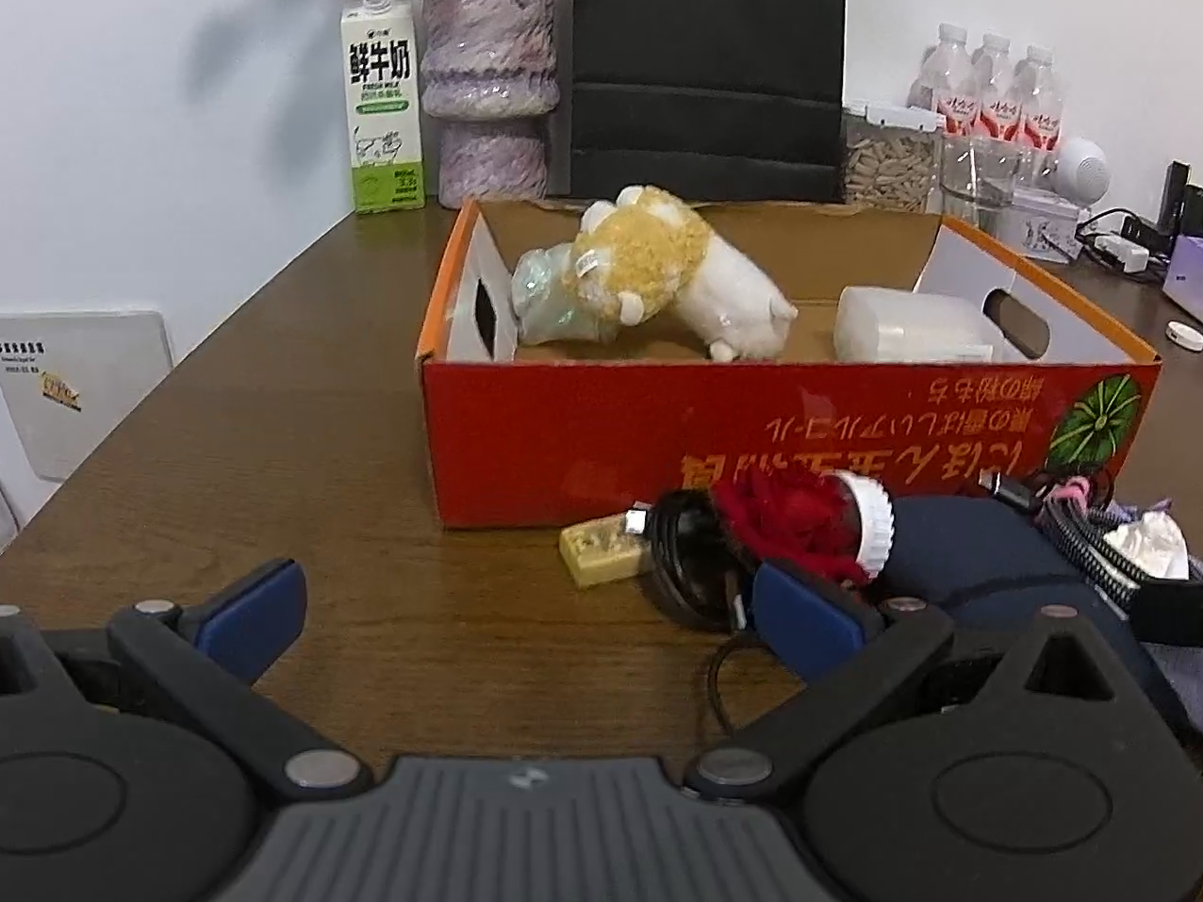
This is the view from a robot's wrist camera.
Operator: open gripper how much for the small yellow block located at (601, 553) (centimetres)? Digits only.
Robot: 2.9
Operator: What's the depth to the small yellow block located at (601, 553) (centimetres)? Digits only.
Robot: 23.9
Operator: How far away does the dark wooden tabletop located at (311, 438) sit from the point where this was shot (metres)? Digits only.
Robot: 0.328
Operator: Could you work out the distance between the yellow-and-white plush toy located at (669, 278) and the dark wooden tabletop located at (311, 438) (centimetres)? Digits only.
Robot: 19.3
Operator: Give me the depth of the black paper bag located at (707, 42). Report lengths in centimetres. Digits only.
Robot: 57.6
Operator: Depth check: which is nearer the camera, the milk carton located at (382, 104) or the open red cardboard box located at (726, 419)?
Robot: open red cardboard box
